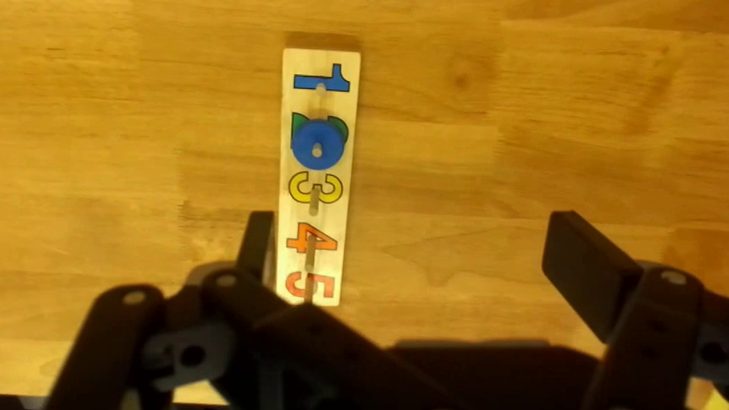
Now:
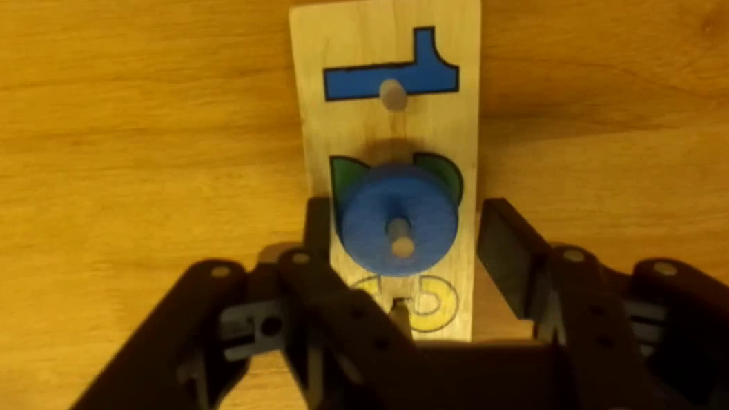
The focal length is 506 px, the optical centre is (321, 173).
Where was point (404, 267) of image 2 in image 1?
[318, 166]
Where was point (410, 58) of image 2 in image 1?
[330, 75]
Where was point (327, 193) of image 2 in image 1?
[289, 128]
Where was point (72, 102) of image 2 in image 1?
[183, 71]
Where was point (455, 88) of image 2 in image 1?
[348, 90]
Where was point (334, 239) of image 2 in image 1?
[288, 151]
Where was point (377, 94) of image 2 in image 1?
[315, 88]
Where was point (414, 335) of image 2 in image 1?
[322, 205]
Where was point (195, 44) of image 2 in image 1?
[243, 55]
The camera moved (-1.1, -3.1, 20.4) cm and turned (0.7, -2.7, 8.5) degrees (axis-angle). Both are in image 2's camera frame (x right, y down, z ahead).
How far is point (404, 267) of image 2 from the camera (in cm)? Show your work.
Same point in image 1: (318, 166)
Lens distortion: small
With the camera's turn undone = (318, 166) rotated by (-0.7, 2.7, -8.5) degrees = (341, 171)
Shift in y = 171 - 267 = -96 px
Pixels from centre = 171 - 173 = -2 px
Depth = (focal length * move down - pixels from centre * move ahead) / shift = (506 * (-3.1) - (-2) * 20.4) / (-96) = (-1568.6 - (-40.8)) / (-96) = -1527.8 / (-96) = 15.9 cm
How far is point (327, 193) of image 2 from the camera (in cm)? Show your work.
Same point in image 1: (289, 128)
Lens distortion: small
With the camera's turn undone = (289, 128) rotated by (-0.7, 2.7, -8.5) degrees = (307, 138)
Shift in y = 138 - 193 = -55 px
Pixels from centre = 138 - 173 = -35 px
Depth = (focal length * move down - pixels from centre * move ahead) / shift = (506 * (-3.1) - (-35) * 20.4) / (-55) = (-1568.6 - (-714)) / (-55) = -854.6 / (-55) = 15.5 cm
